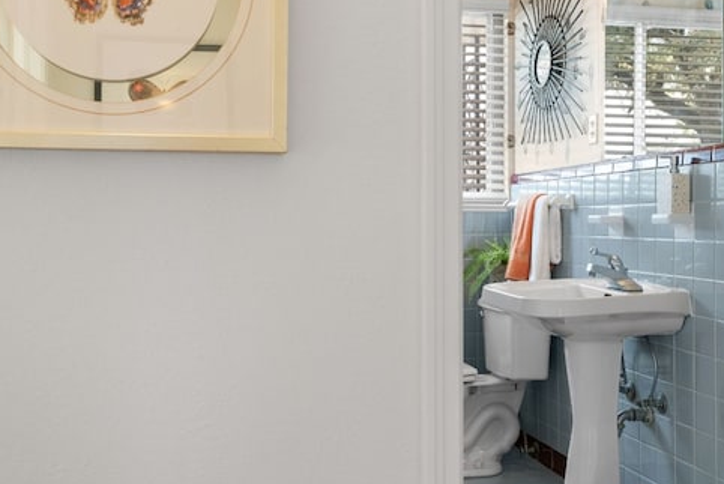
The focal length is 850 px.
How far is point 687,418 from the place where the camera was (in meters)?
2.82

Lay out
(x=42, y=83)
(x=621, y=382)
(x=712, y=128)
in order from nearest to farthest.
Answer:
1. (x=42, y=83)
2. (x=712, y=128)
3. (x=621, y=382)

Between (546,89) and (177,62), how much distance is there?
2.92m

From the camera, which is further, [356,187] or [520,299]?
[520,299]

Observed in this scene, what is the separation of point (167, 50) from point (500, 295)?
6.45ft

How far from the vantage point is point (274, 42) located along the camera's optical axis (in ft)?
4.23

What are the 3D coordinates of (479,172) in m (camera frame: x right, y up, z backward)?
(0.61, 0.36, -4.40)

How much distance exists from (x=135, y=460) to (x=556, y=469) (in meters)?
2.87

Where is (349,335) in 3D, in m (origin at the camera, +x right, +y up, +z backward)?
(-0.02, -0.15, -1.36)

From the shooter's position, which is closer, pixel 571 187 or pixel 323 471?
pixel 323 471

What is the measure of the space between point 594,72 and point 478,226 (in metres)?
1.13

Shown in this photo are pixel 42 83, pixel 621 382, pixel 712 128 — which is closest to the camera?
pixel 42 83

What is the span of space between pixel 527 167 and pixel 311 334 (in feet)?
9.97

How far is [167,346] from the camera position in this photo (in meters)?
1.30

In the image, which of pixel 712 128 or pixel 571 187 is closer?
pixel 712 128

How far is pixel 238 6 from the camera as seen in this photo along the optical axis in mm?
1279

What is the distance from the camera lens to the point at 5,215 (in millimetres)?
1251

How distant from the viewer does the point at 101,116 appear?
1260 mm

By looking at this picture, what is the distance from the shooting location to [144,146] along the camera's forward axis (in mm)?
1268

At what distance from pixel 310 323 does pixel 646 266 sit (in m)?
2.05

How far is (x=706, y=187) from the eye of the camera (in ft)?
8.72

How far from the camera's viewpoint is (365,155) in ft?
4.46

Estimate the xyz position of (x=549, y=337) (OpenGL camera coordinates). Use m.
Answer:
(0.84, -0.43, -3.82)
